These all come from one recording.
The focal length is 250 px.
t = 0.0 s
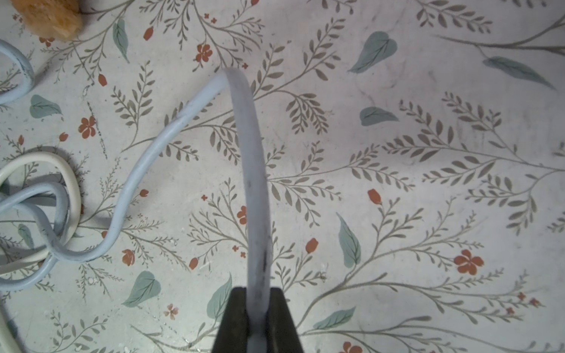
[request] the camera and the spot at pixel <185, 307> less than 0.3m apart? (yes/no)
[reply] yes
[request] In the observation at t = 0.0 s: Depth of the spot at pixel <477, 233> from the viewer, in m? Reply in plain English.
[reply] Approximately 0.170m.
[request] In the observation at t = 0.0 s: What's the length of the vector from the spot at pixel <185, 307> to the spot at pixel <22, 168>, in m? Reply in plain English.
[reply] I'd say 0.177m.
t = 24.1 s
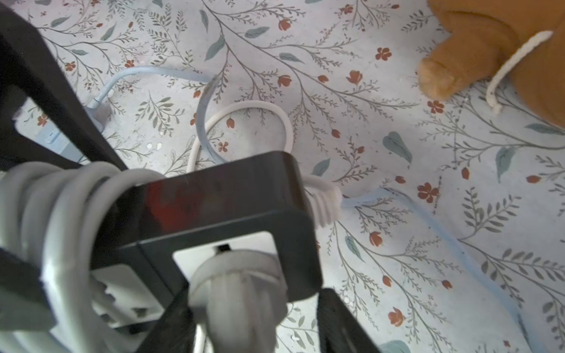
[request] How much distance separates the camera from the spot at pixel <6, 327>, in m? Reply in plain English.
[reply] Close to 0.073m.
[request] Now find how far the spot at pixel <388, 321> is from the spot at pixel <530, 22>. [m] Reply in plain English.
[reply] My estimate is 0.242m.
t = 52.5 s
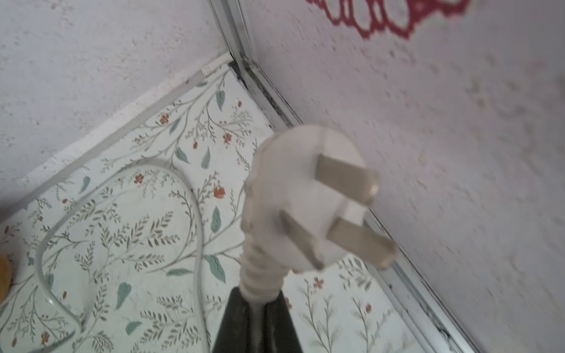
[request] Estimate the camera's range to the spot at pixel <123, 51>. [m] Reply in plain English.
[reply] Roughly 0.321m from the viewpoint.
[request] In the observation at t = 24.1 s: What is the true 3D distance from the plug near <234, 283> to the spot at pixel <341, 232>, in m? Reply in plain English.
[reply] Just about 0.174m.
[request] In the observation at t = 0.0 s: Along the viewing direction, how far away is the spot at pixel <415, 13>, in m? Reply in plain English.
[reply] 0.167m.
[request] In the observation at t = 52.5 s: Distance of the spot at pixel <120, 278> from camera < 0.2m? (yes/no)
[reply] no
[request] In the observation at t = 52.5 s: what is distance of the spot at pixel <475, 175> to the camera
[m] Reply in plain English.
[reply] The spot at pixel <475, 175> sits about 0.160m away.
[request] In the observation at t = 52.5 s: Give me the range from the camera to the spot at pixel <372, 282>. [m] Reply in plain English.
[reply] I'd say 0.301m.
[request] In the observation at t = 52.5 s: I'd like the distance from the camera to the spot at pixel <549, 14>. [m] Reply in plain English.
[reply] Estimated at 0.087m.
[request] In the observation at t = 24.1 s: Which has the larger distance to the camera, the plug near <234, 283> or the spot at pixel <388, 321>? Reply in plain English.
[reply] That would be the spot at pixel <388, 321>.
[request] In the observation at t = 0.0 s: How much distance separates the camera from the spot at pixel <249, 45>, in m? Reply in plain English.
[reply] The camera is 0.175m from the spot at pixel <249, 45>.
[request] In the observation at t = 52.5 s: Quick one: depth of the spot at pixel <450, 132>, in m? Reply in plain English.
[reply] 0.157m from the camera.
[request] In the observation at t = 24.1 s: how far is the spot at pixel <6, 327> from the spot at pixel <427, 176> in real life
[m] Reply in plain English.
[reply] The distance is about 0.281m.
